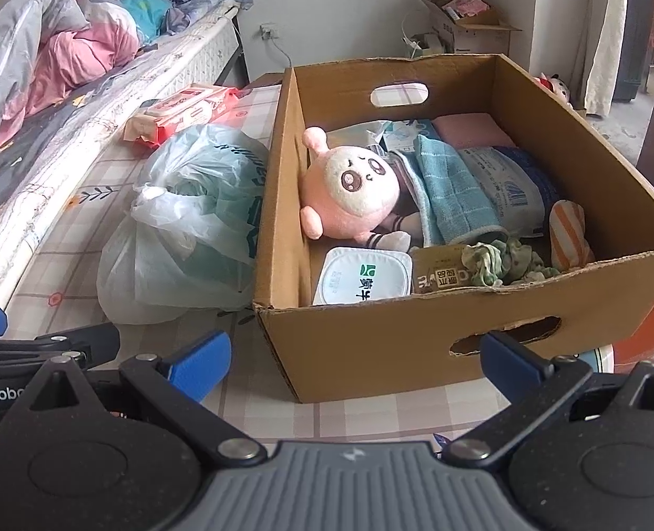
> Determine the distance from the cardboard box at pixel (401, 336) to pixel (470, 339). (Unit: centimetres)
5.6 centimetres
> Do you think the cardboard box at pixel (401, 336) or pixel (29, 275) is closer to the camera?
the cardboard box at pixel (401, 336)
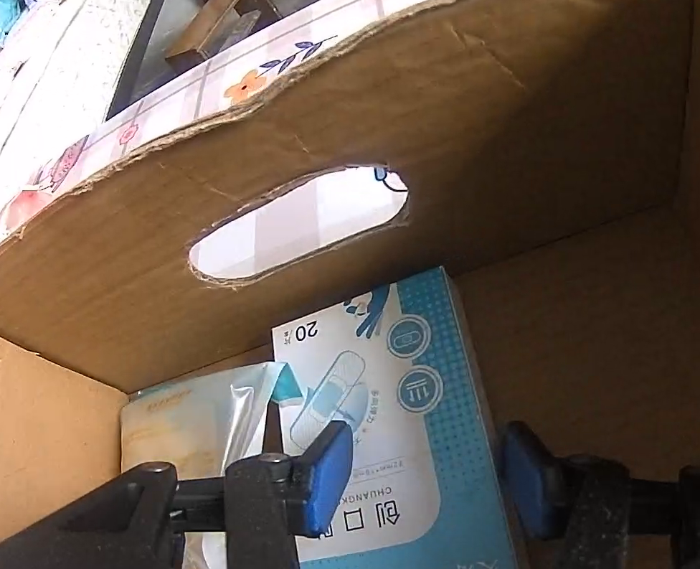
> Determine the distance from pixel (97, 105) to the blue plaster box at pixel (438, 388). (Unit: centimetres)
101.6 centimetres
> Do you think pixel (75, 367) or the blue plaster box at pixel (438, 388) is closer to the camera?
the blue plaster box at pixel (438, 388)
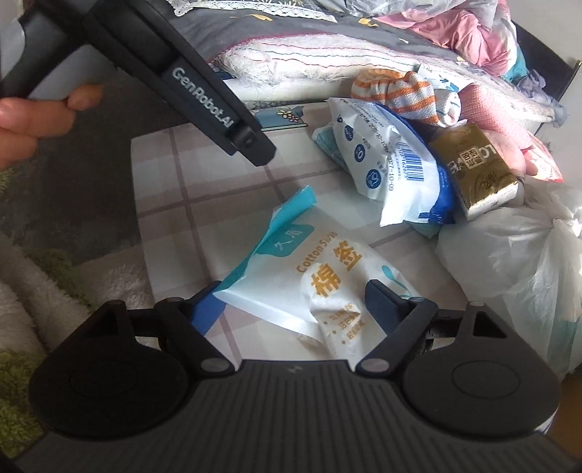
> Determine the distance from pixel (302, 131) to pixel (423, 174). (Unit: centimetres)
13.4 centimetres
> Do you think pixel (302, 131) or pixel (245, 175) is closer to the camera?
pixel (245, 175)
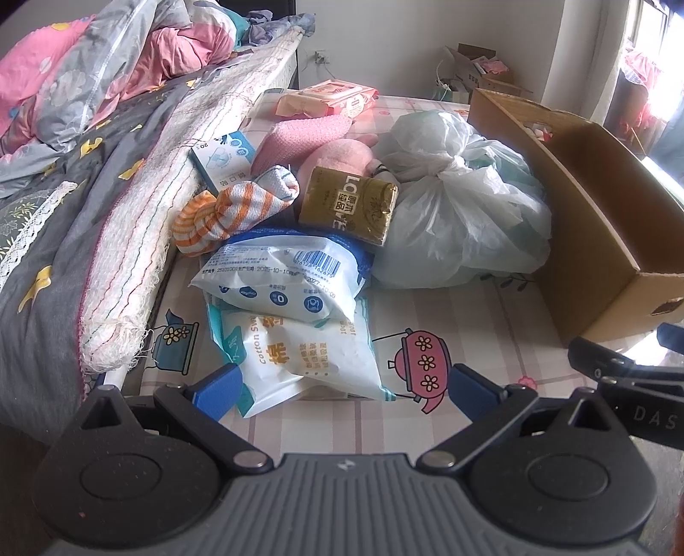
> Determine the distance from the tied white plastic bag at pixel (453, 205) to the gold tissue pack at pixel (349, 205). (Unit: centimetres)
9.1 centimetres
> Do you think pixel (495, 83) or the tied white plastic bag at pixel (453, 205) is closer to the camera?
the tied white plastic bag at pixel (453, 205)
